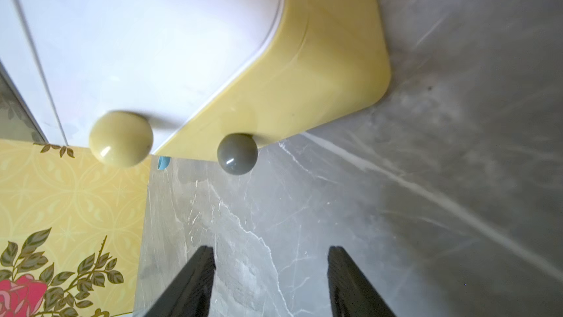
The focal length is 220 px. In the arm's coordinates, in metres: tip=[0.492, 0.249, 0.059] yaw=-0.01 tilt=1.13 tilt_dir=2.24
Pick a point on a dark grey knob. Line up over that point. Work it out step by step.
Dark grey knob: pixel (236, 147)
Where the gripper would land: (343, 247)
Error right in the picture ≈ -0.043 m
Error up in the picture ≈ 0.055 m
Picture right, in the arm's axes = (cos(yaw), sin(yaw)) = (cos(-0.01), sin(-0.01)) = (1.000, -0.010)
Picture up, in the arm's axes = (-sin(yaw), cos(yaw)) = (0.010, 1.000)
Move = error right · picture right + error up · picture up = -0.043 · (1.000, -0.010) + 0.055 · (0.010, 1.000) = (-0.042, 0.055) m
Target = tip + move = (0.492, 0.249) + (-0.042, 0.055) = (0.450, 0.304) m
Length of the move = √((-0.042)² + 0.055²) = 0.069 m
Lined up before moving (within 0.02 m)? 0.069 ≥ 0.02, so no
